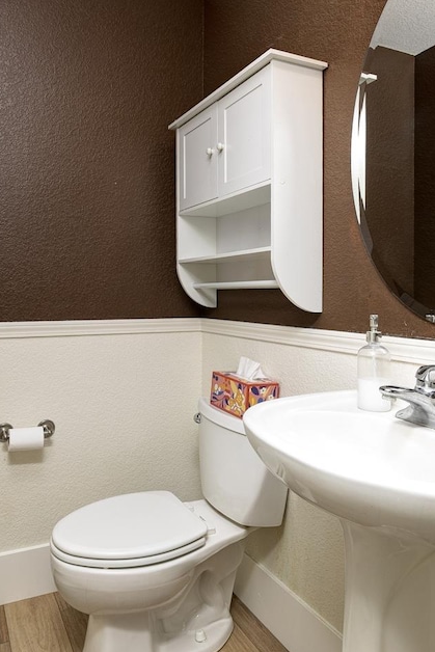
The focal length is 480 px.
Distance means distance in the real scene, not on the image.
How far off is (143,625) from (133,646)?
6 centimetres

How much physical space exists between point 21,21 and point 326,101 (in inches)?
46.7

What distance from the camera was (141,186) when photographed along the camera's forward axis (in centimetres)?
200

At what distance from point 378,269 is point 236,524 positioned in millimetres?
917

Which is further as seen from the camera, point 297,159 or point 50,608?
point 50,608

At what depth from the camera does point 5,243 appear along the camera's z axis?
5.73 feet

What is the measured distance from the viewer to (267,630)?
65.0 inches

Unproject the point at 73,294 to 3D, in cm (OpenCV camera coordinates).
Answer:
(-57, -12, 187)

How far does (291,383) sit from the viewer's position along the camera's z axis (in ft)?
5.16

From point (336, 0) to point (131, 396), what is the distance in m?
1.51

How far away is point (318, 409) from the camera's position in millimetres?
1127

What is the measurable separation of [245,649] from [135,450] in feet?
2.66

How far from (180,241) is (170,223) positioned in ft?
0.42

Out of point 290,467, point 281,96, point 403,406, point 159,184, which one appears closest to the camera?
point 290,467

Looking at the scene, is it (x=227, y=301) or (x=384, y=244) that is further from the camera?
(x=227, y=301)

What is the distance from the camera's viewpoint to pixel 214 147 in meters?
1.68

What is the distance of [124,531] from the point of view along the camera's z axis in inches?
55.1

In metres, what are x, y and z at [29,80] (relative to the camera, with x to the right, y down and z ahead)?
(-0.71, -0.92, 1.78)

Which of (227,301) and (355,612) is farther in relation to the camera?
(227,301)

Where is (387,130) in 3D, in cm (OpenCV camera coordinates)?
(42, -49, 126)

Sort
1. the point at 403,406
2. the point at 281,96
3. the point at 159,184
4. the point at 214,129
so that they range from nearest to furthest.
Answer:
the point at 403,406
the point at 281,96
the point at 214,129
the point at 159,184

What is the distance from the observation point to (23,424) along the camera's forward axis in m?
1.78

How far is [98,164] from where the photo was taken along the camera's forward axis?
191 centimetres
